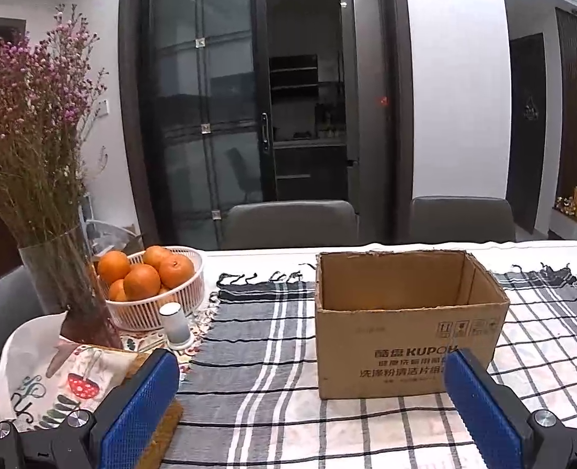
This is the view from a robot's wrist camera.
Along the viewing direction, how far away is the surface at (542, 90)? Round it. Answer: Somewhere near 215 cm.
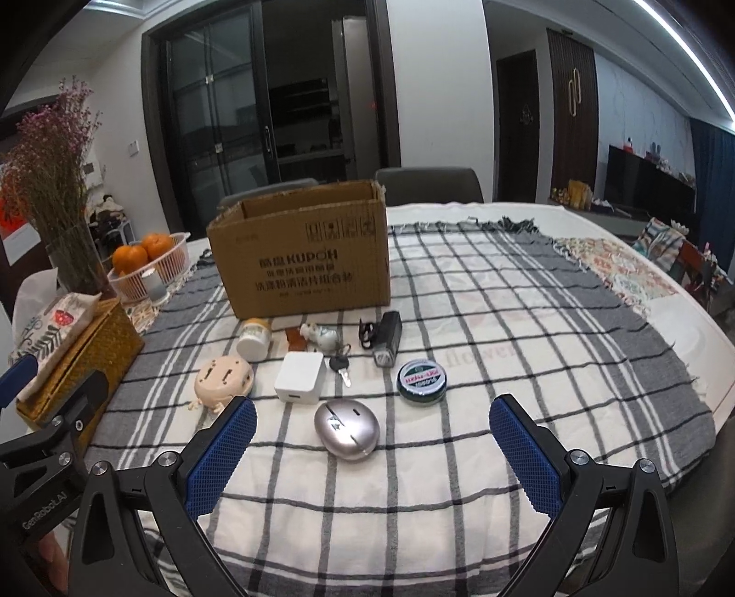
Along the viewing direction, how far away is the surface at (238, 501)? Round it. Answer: Somewhere near 18 cm.
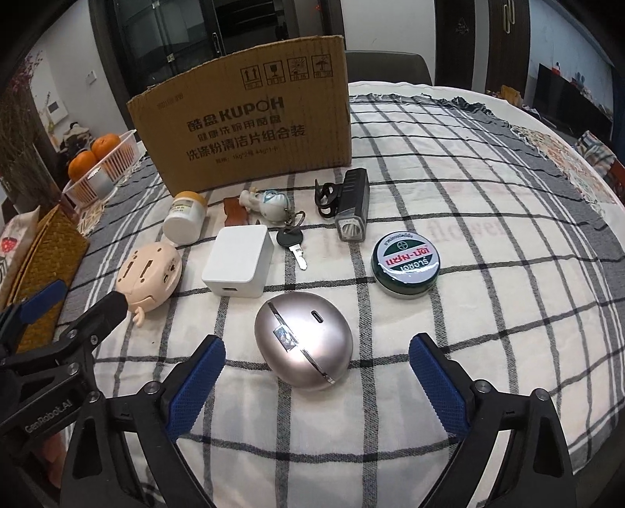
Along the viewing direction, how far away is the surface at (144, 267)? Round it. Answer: Somewhere near 16 cm.
